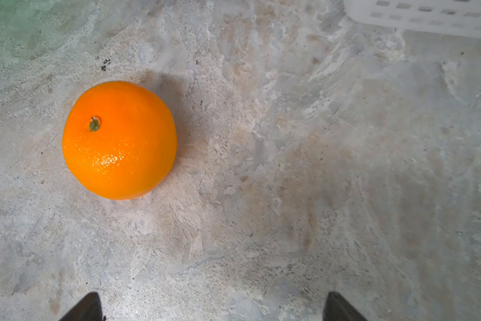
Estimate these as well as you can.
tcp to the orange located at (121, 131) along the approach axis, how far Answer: 8.5 centimetres
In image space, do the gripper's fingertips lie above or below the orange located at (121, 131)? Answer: below
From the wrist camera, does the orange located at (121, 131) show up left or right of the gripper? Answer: left
